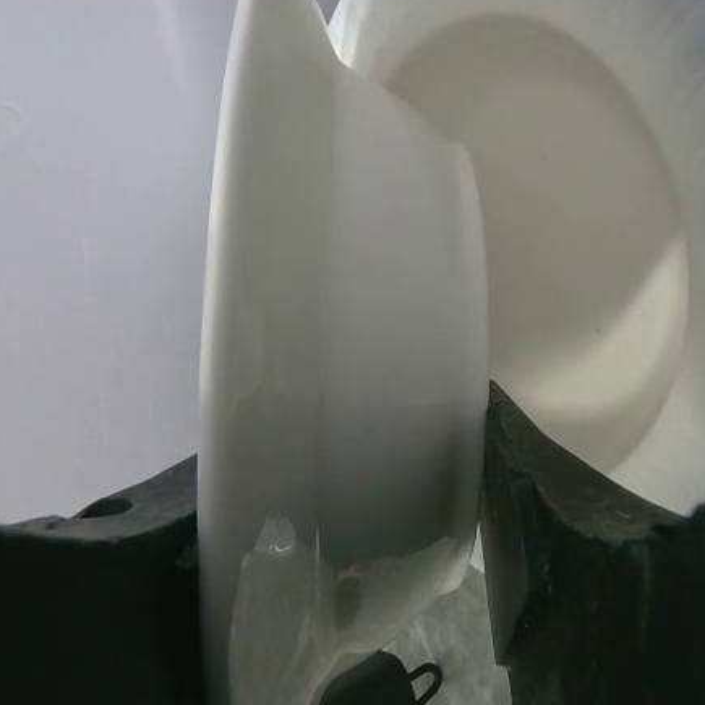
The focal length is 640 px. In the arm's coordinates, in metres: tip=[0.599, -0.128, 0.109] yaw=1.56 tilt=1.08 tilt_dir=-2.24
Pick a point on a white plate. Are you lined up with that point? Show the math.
White plate: pixel (611, 303)
Where the gripper would land, going straight down: (622, 331)
Error right in the image ~ -0.006 m
Error up in the image ~ 0.008 m
Image right, in the arm's axes = (cos(yaw), sin(yaw)) = (cos(1.56), sin(1.56)) = (0.011, 1.000)
Image up, in the arm's axes = (-sin(yaw), cos(yaw)) = (-1.000, 0.011)
Move = error right * image right + error up * image up = -0.006 * (0.011, 1.000) + 0.008 * (-1.000, 0.011) = (-0.008, -0.006) m
Goal = tip + move = (0.599, -0.128) + (-0.008, -0.006) = (0.591, -0.134) m
Distance to move = sqrt((-0.008)**2 + (-0.006)**2) = 0.010 m
Lined up (within 0.02 m)? 0.010 < 0.02, so yes
